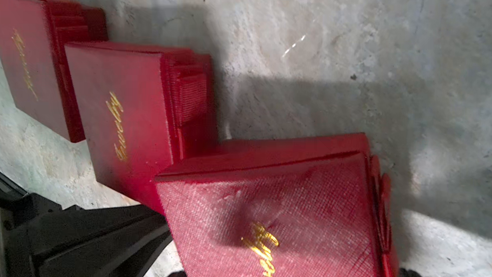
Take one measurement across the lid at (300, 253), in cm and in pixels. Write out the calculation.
Physical size ≈ 9.1 cm
Edges: (181, 260), (393, 249)
Apparent size = √((393 − 181)² + (260 − 249)²) = 212 px
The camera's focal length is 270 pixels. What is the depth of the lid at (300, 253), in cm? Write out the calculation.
Distance = focal length × physical size ÷ apparent size = 270 × 9.1 ÷ 212 = 11.6 cm
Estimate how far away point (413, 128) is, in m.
0.107
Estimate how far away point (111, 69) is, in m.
0.140
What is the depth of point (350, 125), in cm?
11.9
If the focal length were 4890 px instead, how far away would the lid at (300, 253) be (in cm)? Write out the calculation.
Distance = focal length × physical size ÷ apparent size = 4890 × 9.1 ÷ 212 = 209.9 cm
